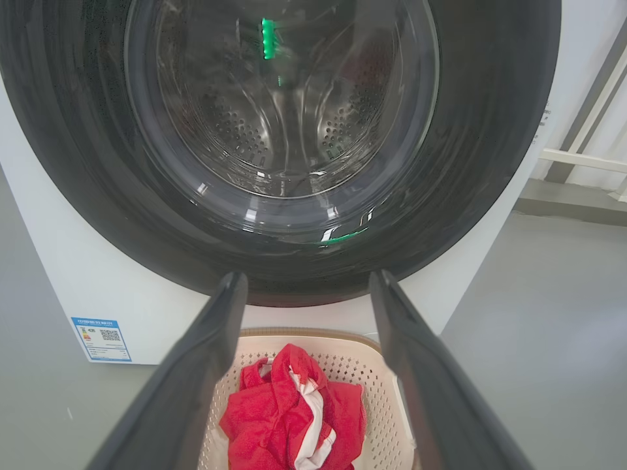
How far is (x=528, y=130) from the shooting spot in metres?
0.328

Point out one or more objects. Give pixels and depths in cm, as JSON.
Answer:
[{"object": "blue QR label", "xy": [100, 338], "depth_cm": 52.1}]

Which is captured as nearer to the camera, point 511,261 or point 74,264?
point 74,264

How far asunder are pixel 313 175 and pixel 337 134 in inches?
2.33

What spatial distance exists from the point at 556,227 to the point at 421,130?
55.55 inches

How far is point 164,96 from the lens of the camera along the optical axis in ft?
1.156

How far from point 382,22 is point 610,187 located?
6.399 ft

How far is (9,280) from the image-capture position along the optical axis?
2.331ft

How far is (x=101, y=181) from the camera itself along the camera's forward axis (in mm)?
338

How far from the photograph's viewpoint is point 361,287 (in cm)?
42.1

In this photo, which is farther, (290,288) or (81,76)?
(290,288)

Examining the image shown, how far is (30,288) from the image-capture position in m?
0.701

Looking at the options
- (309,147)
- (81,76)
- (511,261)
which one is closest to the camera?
(81,76)

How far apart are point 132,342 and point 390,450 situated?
0.449m

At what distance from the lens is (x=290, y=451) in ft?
1.304

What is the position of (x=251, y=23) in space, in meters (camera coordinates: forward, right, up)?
(0.328, -0.062, 0.215)

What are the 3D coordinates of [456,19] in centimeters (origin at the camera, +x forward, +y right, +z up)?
(28.9, 12.9, 19.3)

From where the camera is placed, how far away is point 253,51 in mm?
346
